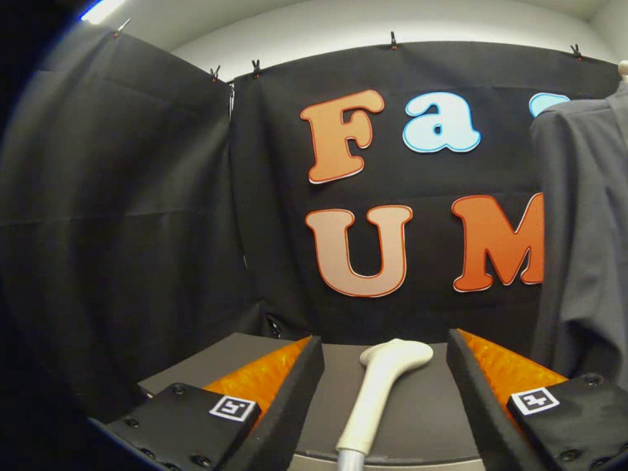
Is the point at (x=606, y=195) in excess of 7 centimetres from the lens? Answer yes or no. Yes.
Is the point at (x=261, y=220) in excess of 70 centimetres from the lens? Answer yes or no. Yes.
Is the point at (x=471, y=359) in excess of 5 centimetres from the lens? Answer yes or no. Yes.
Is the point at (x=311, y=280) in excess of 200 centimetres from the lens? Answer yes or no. No.
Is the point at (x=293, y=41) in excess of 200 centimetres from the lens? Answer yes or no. No.
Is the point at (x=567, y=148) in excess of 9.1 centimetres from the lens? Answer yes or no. Yes.
